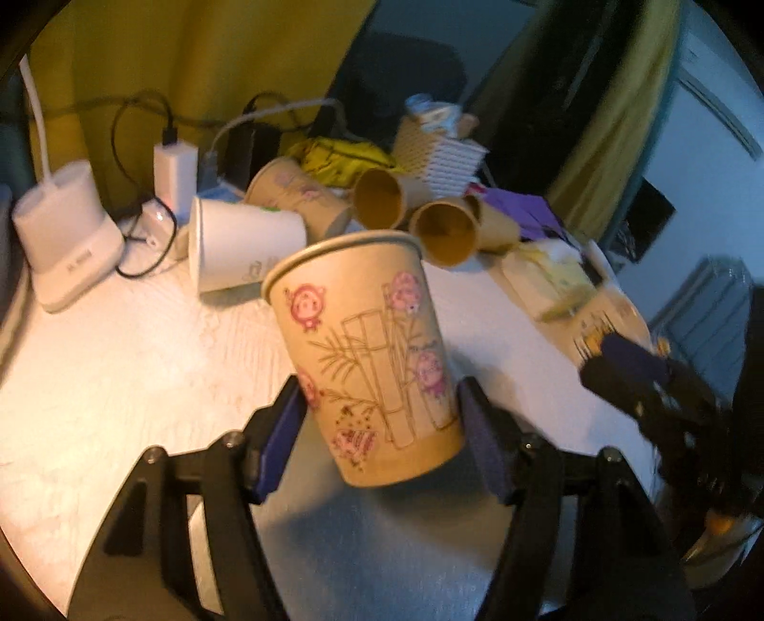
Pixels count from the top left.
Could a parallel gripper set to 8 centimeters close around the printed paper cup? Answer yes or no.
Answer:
Yes
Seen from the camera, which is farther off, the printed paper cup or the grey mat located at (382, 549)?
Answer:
The grey mat
